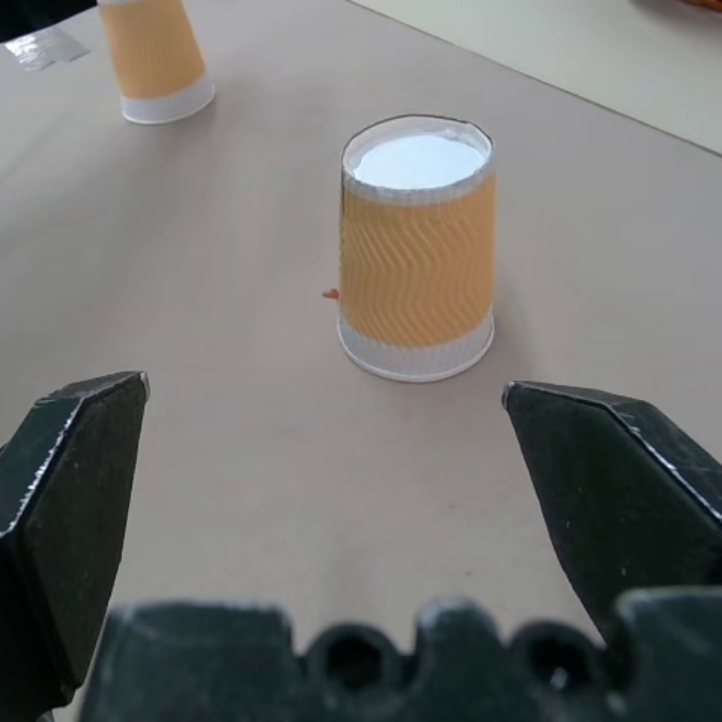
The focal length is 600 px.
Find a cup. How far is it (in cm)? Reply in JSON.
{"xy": [417, 232], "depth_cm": 20.0}
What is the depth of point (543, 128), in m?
0.357
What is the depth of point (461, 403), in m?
0.235
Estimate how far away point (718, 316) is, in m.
0.243
